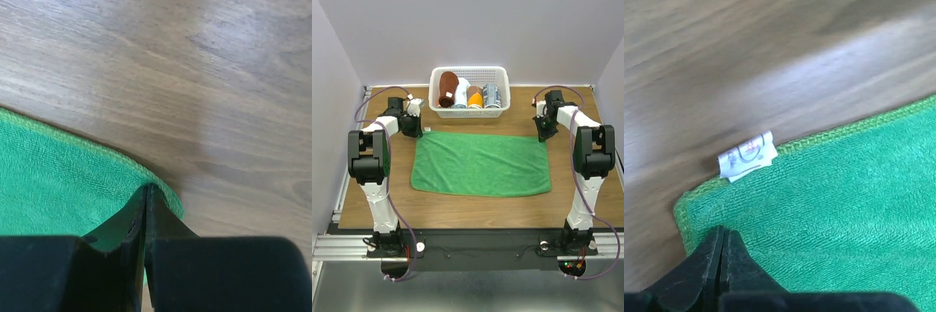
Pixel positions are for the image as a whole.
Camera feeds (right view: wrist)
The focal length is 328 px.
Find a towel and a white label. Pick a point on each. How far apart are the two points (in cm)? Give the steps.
Towel: pixel (869, 211), depth ~ 16.3 cm
White label: pixel (747, 155), depth ~ 14.5 cm
Offset across the image ~ 6.6 cm
Depth offset = 16.3 - 14.5 = 1.8 cm
Distance = sqrt(offset across the image**2 + depth offset**2) = sqrt(6.6**2 + 1.8**2) = 6.8 cm
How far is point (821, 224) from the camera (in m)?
0.159
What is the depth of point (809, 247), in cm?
16.0
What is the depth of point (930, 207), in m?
0.170
